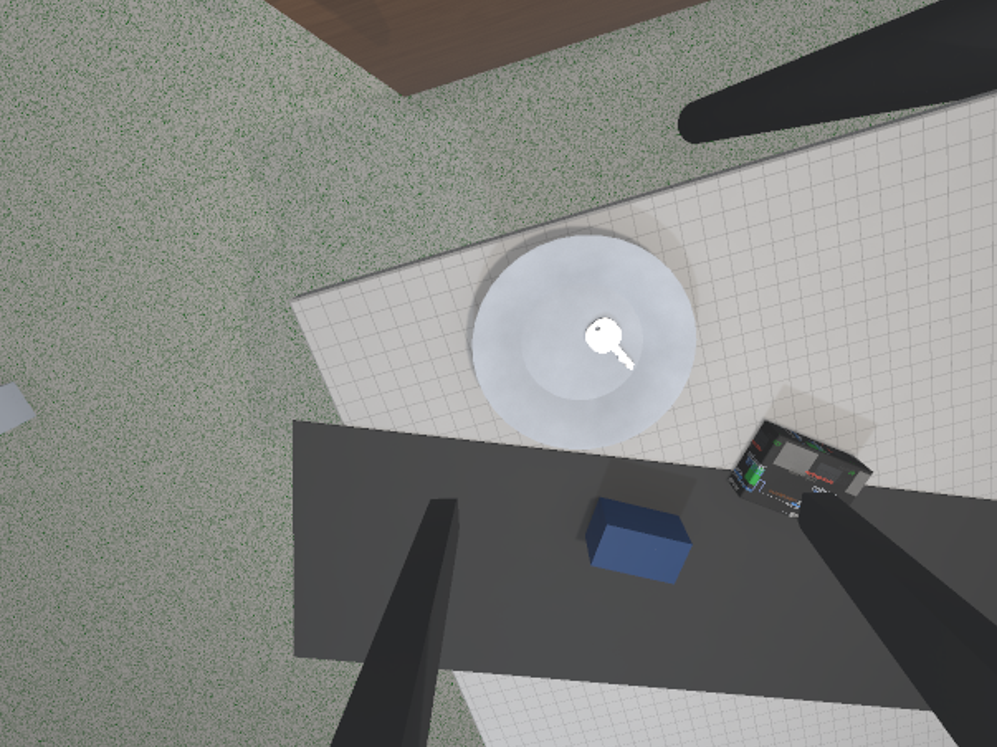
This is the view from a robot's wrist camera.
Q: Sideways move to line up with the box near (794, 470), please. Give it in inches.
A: Right: 7.2 in
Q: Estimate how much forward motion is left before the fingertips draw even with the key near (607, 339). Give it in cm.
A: 28.2 cm
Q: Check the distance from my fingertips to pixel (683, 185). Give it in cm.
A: 30.9 cm
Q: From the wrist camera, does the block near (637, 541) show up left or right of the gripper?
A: Right
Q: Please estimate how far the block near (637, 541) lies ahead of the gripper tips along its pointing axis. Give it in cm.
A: 25.1 cm
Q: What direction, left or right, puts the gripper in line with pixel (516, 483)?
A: Left
